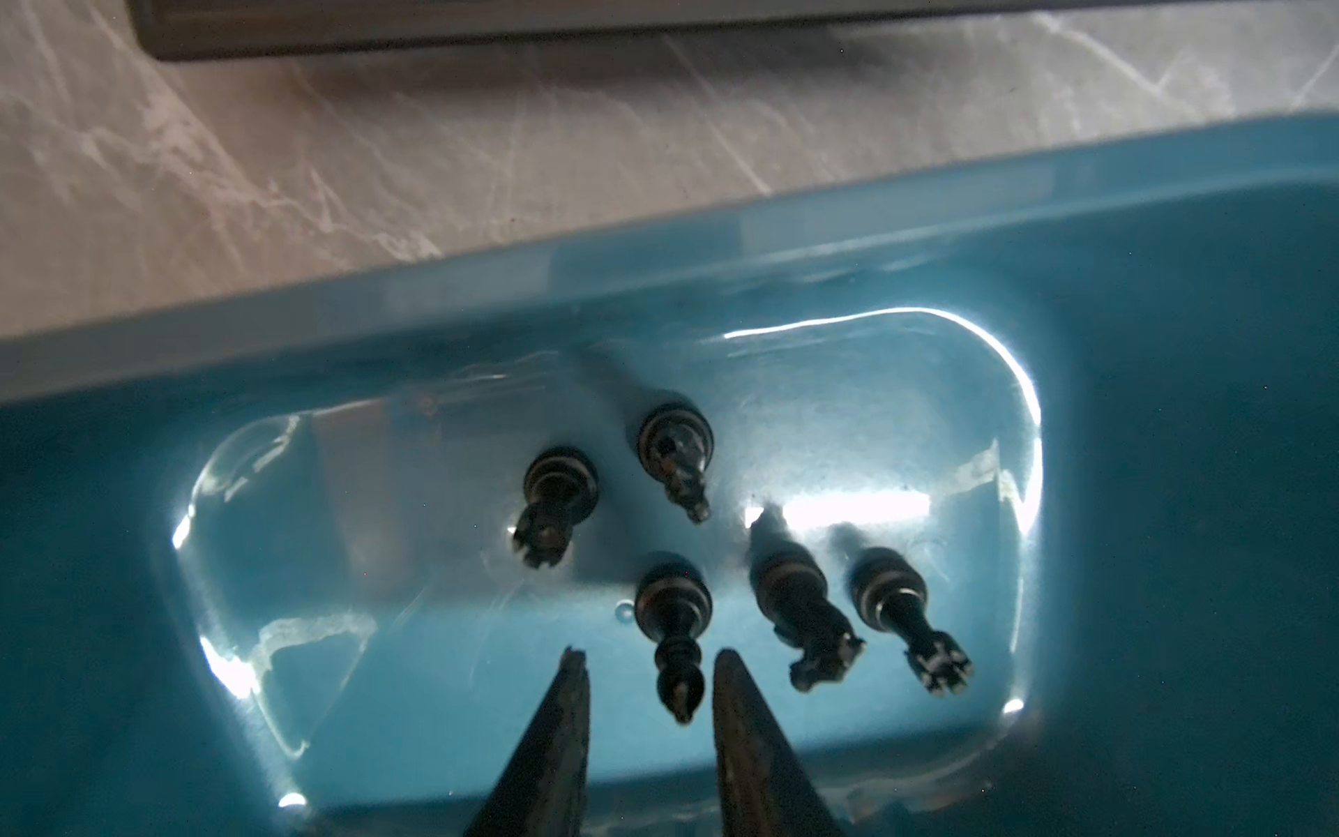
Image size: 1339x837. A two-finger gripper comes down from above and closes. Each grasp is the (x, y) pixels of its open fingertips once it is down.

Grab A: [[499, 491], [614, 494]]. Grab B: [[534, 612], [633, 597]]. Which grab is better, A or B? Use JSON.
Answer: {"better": "A", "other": "misses"}

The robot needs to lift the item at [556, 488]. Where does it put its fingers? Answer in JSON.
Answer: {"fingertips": [[505, 503], [610, 483]]}

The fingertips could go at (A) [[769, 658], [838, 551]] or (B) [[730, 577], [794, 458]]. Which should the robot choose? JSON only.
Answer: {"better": "A", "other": "misses"}

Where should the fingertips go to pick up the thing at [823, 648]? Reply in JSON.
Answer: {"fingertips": [[728, 668], [868, 530]]}

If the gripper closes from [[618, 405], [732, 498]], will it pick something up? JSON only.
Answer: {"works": true}

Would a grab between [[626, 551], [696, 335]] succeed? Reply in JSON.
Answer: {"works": false, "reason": "blocked"}

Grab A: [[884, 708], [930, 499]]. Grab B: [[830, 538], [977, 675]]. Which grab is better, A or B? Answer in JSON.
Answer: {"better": "A", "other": "blocked"}

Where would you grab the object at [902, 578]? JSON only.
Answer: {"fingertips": [[865, 666], [929, 547]]}

